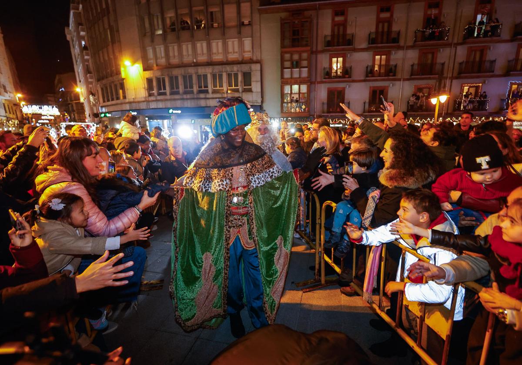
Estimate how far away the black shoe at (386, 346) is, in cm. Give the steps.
Opposite edges: (369, 348), (407, 348)
Actual size parallel to the image plane ≈ 38.8 cm
Apparent size = 407 - 369 = 38 px
Focal length ≈ 260 px
Depth = focal length × actual size / apparent size = 260 × 38.8 / 38 = 265.5 cm
